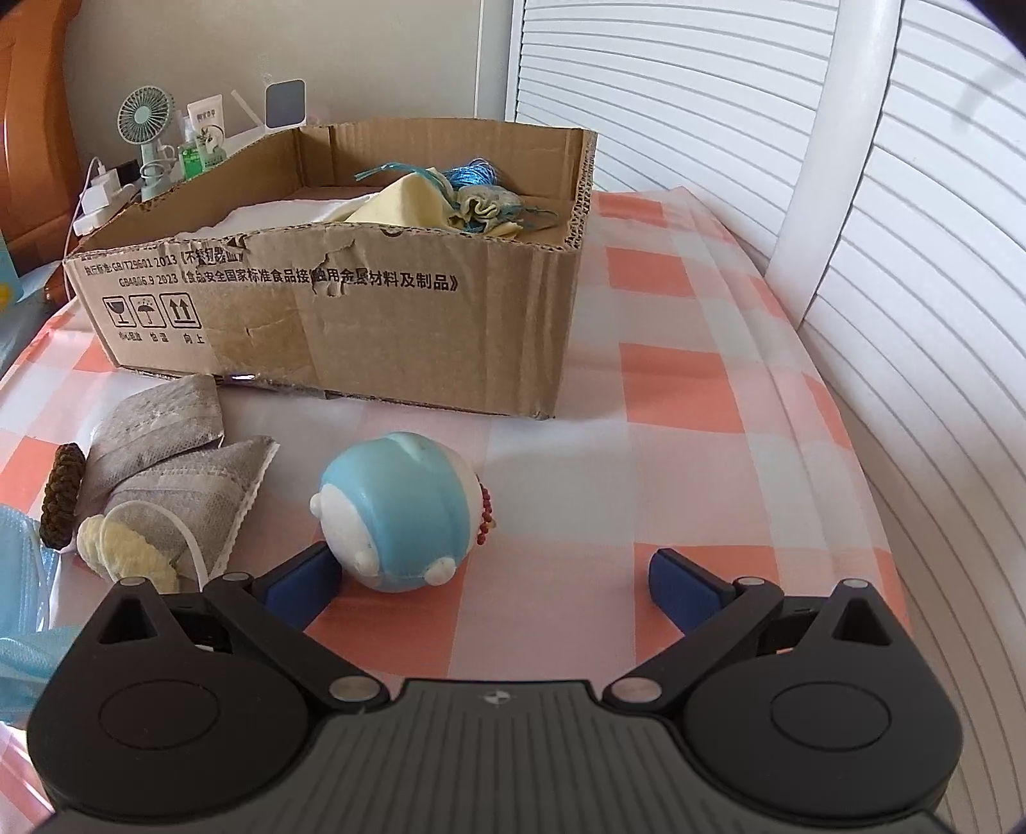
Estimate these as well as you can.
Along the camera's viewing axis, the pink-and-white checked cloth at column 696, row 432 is 193 mm out.
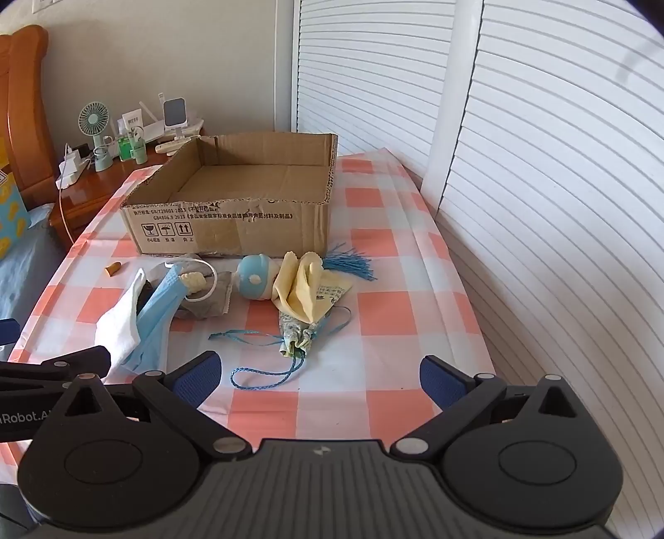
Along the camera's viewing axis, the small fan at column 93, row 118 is 604 mm out.
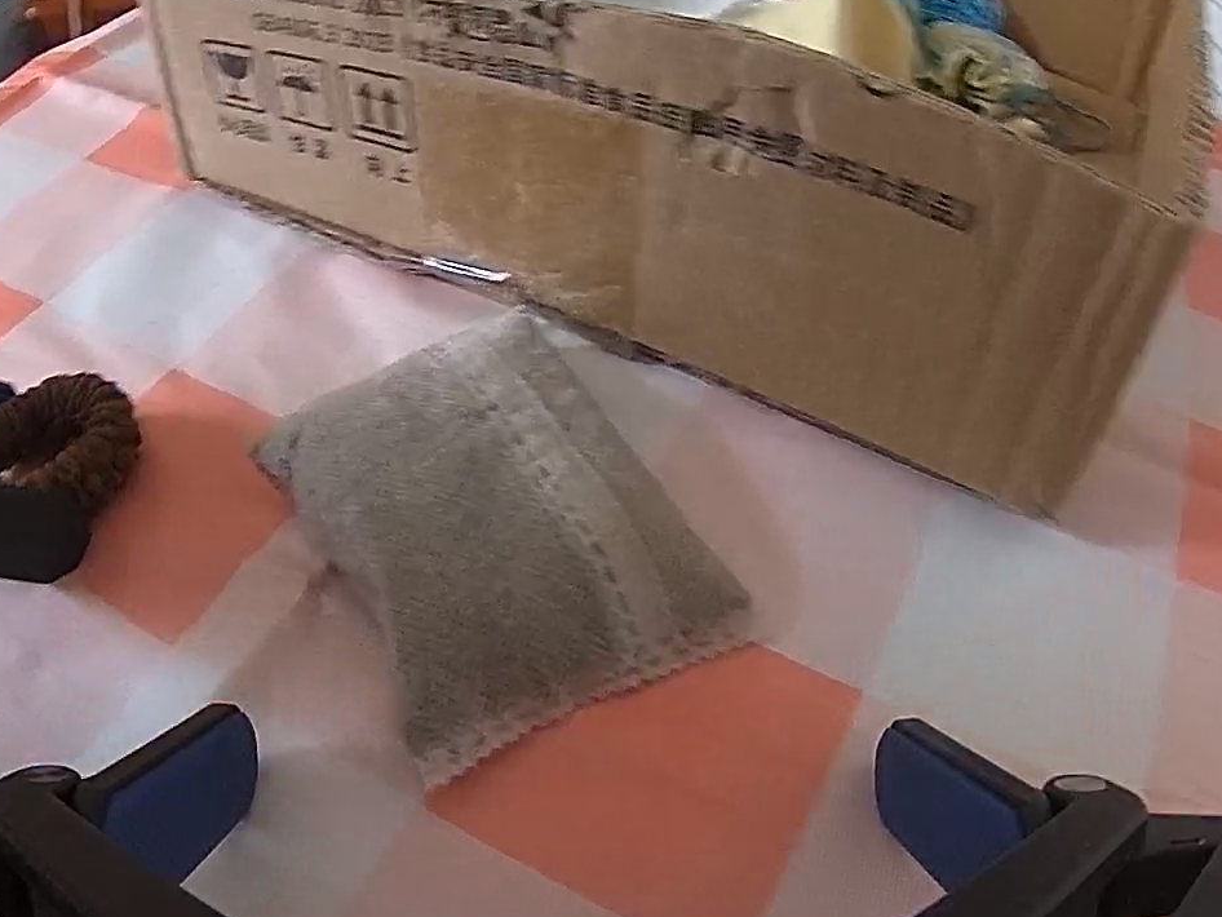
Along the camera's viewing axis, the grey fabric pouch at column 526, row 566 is 162 mm out.
